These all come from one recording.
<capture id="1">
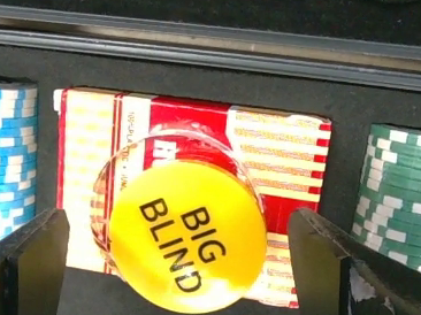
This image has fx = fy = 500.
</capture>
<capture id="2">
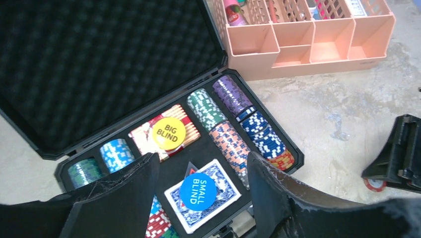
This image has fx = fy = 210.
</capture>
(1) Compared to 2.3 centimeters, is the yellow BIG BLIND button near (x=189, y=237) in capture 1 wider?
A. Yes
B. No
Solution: A
